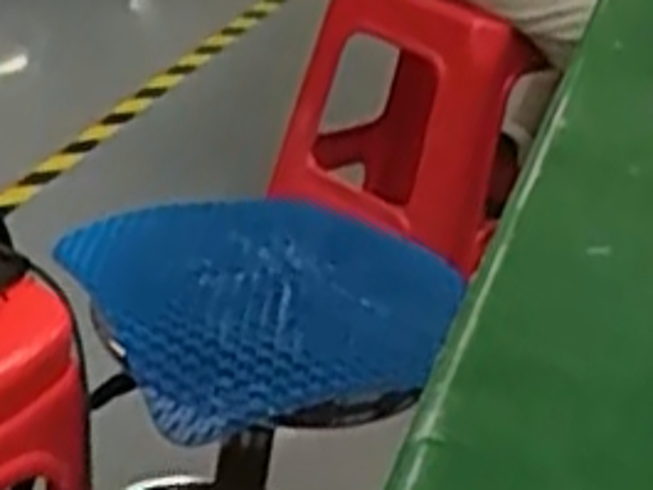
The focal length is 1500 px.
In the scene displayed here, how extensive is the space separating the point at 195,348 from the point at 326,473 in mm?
346

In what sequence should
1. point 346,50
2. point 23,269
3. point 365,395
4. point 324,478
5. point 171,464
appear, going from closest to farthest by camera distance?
point 23,269
point 365,395
point 171,464
point 324,478
point 346,50

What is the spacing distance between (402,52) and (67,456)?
120.6cm

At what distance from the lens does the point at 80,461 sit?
1.180 m

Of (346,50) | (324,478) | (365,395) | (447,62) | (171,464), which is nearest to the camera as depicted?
(365,395)

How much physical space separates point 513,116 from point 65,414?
1.319 m

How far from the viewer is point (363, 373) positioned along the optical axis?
124.0 cm

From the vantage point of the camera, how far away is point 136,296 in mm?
1279

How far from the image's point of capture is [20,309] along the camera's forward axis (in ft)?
3.591

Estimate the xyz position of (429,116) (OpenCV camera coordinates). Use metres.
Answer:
(0.144, -0.179, 2.106)

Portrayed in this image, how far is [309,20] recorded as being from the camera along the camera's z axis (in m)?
2.010

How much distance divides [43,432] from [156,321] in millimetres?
183

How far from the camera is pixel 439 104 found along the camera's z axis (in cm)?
213.1

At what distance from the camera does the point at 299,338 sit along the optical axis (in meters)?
1.244

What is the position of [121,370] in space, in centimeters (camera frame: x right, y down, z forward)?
(-17.2, 10.6, 125.6)

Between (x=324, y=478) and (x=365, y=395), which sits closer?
(x=365, y=395)

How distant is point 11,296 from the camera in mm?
1092

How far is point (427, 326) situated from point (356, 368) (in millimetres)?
69

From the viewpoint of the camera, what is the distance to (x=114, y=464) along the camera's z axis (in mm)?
1341

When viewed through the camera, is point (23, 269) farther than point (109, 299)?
No

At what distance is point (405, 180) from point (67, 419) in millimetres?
1234

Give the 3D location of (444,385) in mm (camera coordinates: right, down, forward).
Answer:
(47, 57, 606)
